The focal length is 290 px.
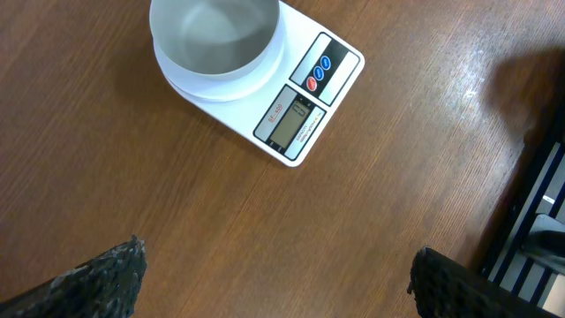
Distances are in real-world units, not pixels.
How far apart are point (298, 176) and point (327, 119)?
2.79 inches

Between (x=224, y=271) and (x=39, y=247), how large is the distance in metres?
0.217

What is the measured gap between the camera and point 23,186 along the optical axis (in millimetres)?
334

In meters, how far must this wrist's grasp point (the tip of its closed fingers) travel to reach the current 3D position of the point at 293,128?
0.231

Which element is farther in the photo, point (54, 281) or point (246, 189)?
point (246, 189)

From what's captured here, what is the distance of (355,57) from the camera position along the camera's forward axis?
1.062 feet

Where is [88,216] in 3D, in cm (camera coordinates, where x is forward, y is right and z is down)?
(32.8, -22.5, 6.6)

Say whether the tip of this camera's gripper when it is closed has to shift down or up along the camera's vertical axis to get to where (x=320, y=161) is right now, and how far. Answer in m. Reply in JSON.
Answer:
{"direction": "up", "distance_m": 0.032}

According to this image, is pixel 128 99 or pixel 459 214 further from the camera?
pixel 128 99

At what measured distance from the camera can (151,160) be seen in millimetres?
334

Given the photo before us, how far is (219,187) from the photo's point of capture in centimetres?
32.8

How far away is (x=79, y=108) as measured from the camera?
0.343 m

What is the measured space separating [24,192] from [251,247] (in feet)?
0.905

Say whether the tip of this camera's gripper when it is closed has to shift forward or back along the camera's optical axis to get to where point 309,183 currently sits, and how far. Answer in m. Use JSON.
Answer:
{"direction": "forward", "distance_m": 0.231}

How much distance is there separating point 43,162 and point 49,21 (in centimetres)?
17.8

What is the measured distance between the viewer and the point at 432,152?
0.327m

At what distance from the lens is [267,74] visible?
30.6 cm

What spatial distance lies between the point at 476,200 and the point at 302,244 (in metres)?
0.202

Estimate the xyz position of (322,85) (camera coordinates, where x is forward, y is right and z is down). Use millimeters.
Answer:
(320, 44, -83)

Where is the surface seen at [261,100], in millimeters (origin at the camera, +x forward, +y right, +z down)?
(314, -23, -65)

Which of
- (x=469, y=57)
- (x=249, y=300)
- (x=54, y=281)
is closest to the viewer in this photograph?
(x=54, y=281)

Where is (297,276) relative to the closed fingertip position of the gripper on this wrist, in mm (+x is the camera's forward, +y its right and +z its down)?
(220, 17, 96)

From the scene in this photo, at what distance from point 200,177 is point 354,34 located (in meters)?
0.249

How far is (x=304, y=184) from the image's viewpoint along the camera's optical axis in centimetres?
32.6

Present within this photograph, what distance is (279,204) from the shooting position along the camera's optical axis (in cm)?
32.4

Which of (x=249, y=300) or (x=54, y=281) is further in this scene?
(x=249, y=300)

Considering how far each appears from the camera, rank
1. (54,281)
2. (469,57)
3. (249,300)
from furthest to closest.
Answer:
1. (469,57)
2. (249,300)
3. (54,281)
